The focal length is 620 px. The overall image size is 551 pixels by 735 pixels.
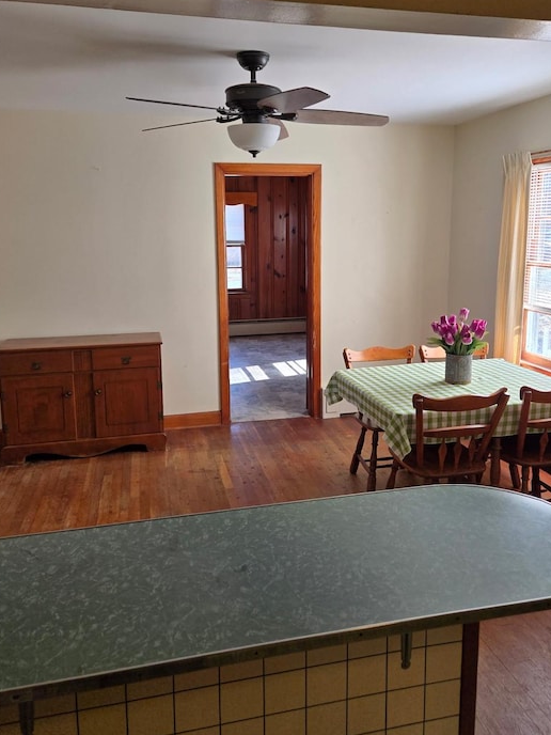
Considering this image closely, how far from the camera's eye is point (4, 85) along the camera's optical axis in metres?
3.72

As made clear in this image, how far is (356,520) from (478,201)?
165 inches

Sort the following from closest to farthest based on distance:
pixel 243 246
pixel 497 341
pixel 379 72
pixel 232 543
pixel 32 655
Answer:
pixel 32 655 → pixel 232 543 → pixel 379 72 → pixel 497 341 → pixel 243 246

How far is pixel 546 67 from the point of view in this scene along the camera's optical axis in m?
3.29

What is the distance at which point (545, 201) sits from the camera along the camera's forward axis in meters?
4.21

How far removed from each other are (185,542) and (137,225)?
387 cm

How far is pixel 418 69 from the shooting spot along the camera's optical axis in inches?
131

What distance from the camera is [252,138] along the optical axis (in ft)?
10.1

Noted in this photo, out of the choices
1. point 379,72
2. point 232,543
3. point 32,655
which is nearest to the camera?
point 32,655

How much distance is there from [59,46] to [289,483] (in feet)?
9.18

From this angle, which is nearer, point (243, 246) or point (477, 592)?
point (477, 592)

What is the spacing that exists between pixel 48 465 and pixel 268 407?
2.03 meters

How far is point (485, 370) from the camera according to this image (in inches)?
150

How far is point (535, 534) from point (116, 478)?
329cm

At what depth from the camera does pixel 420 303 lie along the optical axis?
5.59m

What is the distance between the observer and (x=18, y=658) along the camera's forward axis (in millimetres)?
1024

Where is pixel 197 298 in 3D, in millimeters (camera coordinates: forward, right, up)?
(5090, -642, 569)

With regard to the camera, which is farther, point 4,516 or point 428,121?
point 428,121

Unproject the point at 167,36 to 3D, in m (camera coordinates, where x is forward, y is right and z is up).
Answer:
(2.71, -0.48, 1.48)

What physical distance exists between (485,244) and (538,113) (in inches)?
43.4

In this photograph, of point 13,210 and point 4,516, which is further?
point 13,210

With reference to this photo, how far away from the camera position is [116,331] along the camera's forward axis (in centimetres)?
497

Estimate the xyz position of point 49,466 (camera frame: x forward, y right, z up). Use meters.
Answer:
(4.44, -1.58, -0.69)
